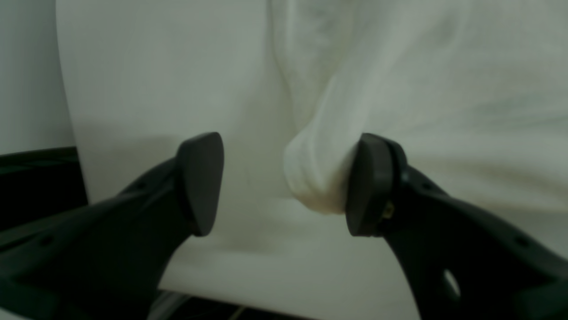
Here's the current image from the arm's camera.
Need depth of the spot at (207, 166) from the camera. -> 0.099 metres
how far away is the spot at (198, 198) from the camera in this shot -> 0.091 metres
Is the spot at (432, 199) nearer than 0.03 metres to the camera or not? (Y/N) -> N
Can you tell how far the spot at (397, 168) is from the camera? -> 0.079 metres
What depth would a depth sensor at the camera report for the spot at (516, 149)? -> 0.110 metres
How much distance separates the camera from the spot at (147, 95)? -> 0.202 metres
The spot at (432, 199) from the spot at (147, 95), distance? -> 0.218 metres
